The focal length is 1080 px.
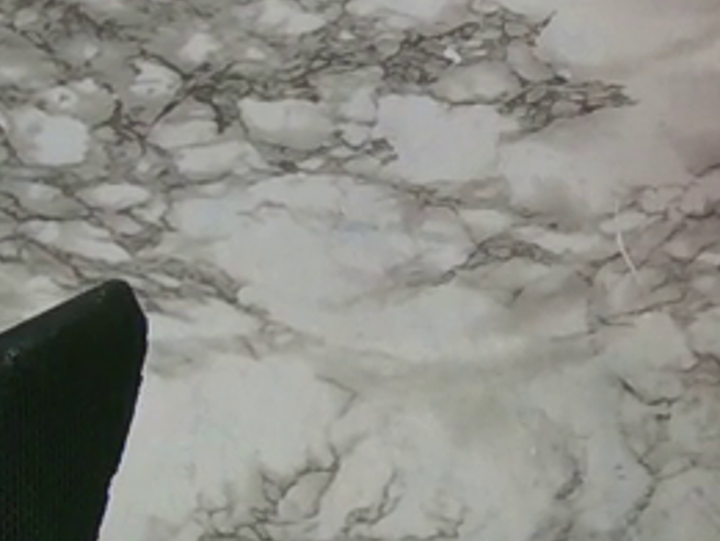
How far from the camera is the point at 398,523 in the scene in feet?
1.45

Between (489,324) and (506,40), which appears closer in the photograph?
(489,324)

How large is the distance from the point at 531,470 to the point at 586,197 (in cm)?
12.5

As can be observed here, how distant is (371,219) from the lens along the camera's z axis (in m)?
0.46

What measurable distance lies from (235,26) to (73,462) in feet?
1.19

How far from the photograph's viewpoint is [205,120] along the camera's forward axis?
459mm

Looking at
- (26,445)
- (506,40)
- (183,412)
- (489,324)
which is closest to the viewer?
(26,445)

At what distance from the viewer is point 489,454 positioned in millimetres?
454

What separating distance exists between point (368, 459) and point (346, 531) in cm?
2.8

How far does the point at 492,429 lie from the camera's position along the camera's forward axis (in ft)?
1.50

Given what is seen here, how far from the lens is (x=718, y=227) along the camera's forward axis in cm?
49.7

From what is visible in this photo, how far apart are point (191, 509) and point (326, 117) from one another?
0.17 m

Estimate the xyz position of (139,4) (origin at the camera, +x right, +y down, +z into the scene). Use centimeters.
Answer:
(-9.2, -11.3, 46.4)

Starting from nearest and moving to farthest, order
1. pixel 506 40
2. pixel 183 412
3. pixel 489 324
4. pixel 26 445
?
pixel 26 445, pixel 183 412, pixel 489 324, pixel 506 40

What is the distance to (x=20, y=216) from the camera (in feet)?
1.43

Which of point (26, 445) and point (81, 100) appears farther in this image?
point (81, 100)

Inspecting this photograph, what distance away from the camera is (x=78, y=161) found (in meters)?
0.45

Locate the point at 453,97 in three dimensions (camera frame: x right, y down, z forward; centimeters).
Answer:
(4.3, -7.8, 48.4)

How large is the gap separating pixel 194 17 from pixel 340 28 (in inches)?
2.47

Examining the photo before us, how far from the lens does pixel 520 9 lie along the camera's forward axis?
500 millimetres

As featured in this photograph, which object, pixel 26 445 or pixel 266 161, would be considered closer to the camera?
pixel 26 445

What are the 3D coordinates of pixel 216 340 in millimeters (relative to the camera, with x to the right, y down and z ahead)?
(-55, 27, 442)
